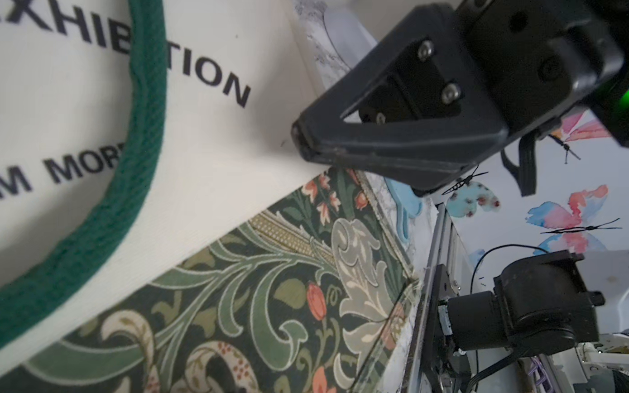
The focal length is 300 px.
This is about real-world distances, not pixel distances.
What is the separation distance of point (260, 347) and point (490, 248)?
65.6 cm

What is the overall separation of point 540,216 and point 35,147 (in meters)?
0.729

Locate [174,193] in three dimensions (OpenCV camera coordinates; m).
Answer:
(-0.056, -0.001, 0.117)

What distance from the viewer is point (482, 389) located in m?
0.447

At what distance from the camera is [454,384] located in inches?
13.36

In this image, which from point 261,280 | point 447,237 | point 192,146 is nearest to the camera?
point 192,146

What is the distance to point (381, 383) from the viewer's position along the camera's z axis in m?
0.232

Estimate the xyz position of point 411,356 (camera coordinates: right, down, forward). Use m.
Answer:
(0.097, 0.152, 0.301)

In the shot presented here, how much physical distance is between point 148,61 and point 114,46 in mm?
12

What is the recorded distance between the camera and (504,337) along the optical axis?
1.078ft

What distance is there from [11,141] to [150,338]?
69 millimetres

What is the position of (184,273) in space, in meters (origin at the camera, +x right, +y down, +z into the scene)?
(-0.052, 0.029, 0.115)

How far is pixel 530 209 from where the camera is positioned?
0.613 metres

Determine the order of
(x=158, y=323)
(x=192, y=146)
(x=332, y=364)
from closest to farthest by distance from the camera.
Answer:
(x=158, y=323), (x=192, y=146), (x=332, y=364)

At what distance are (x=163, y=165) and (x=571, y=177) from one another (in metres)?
0.678

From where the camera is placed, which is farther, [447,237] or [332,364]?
[447,237]

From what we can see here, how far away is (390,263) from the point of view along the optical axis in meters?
0.327

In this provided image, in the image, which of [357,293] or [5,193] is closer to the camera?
[5,193]

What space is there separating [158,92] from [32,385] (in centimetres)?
9.5

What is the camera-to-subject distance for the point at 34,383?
0.239 ft

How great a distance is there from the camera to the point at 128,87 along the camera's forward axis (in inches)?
4.38

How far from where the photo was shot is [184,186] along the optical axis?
12.2 cm

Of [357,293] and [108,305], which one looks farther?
[357,293]
